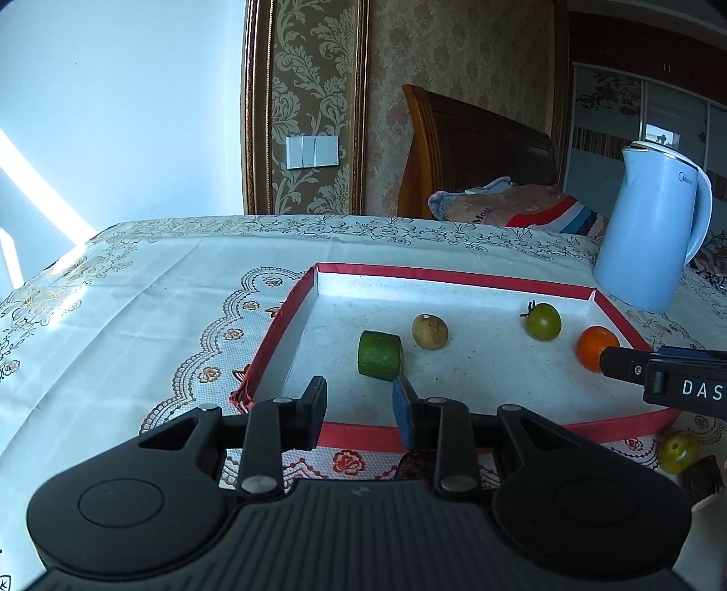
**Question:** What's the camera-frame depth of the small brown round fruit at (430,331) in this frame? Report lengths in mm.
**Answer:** Close to 263 millimeters.

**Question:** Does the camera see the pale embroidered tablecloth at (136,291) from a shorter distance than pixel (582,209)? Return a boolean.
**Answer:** True

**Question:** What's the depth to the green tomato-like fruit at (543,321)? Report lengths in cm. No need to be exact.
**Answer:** I'd estimate 27 centimeters.

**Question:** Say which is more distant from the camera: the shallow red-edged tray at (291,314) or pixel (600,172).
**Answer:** Pixel (600,172), by depth.

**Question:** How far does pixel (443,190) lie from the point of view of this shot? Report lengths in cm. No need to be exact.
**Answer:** Approximately 119 centimeters.

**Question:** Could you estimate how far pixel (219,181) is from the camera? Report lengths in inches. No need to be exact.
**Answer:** Pixel (219,181) sits about 30 inches away.

